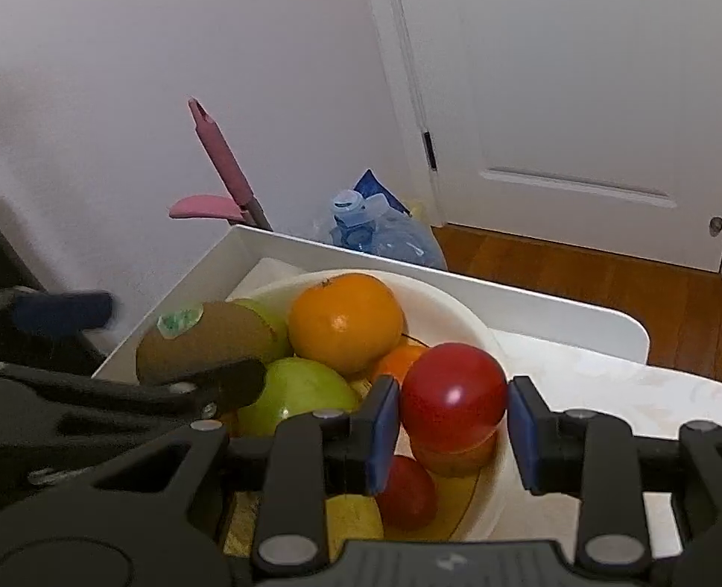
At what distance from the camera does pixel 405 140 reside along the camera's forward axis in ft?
4.540

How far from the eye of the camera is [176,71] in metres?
0.802

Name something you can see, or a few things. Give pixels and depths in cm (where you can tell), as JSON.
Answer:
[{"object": "water bottle", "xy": [383, 228]}, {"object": "red tomato", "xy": [454, 396], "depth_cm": 13.3}, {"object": "white tray", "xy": [539, 306], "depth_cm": 26.7}]

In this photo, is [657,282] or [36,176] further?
[657,282]

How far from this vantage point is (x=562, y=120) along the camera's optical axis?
3.652 ft

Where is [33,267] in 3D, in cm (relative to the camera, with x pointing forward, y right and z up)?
(68.4, -46.5, 2.8)

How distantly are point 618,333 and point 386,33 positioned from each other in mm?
1120

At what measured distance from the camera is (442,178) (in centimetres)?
143.9

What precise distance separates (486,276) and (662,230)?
46.0 cm

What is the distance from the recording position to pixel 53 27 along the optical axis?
23.96 inches

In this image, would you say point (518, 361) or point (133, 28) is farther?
point (133, 28)

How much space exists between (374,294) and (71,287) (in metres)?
0.642

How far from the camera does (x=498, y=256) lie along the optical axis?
142.4cm

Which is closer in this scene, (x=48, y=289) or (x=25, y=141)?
(x=25, y=141)

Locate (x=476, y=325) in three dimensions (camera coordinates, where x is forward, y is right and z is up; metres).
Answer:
(0.265, 0.055, -0.016)

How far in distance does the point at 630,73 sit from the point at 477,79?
0.347m

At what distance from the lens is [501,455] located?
0.216 metres

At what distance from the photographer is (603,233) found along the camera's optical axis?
1275 mm
